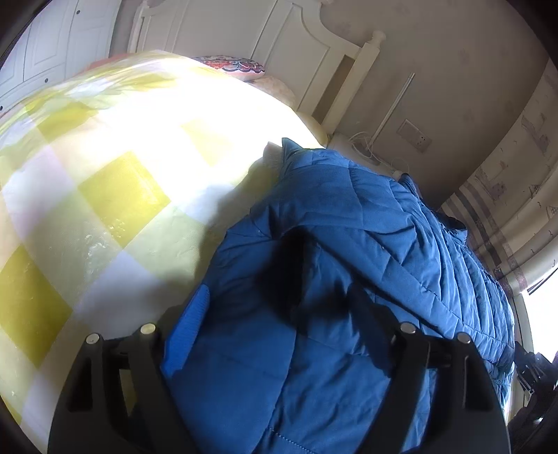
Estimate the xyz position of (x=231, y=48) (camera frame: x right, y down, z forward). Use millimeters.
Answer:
(-229, -893, 757)

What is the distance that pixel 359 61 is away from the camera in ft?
2.11

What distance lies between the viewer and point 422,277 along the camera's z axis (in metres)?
0.12

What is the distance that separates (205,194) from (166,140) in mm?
61

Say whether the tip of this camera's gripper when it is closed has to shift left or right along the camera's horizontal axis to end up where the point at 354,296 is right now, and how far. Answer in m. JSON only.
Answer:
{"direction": "right", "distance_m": 0.039}

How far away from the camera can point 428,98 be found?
650 millimetres

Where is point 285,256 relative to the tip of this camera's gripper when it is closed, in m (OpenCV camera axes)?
(0.005, -0.019, 0.001)

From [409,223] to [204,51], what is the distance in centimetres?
123.6

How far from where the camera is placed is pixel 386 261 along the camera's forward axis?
124 mm

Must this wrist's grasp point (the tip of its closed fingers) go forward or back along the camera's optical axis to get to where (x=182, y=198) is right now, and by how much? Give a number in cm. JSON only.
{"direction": "forward", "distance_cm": 3.0}

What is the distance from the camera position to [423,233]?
14.1 centimetres

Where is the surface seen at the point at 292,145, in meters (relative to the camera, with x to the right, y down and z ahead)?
(0.016, -0.099, 0.237)

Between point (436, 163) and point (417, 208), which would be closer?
point (417, 208)

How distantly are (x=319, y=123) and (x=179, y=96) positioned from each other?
854 mm

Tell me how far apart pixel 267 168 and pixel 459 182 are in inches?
44.60

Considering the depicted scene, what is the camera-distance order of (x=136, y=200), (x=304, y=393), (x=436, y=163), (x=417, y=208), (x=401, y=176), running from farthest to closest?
1. (x=436, y=163)
2. (x=401, y=176)
3. (x=417, y=208)
4. (x=136, y=200)
5. (x=304, y=393)

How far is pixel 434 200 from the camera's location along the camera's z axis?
93.3 cm

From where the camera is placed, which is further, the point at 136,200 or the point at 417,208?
the point at 417,208

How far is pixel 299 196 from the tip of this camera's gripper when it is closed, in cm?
6.1

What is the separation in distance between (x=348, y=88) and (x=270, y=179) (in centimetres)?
82.3

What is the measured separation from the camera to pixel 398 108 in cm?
75.1

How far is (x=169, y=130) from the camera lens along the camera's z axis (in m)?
0.16

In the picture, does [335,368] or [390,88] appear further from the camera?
[390,88]

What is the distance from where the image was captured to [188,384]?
81 mm

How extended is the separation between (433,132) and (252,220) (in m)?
1.06

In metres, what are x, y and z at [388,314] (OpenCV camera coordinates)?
(0.049, 0.037, 0.082)

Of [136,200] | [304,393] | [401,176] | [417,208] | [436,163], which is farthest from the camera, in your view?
[436,163]
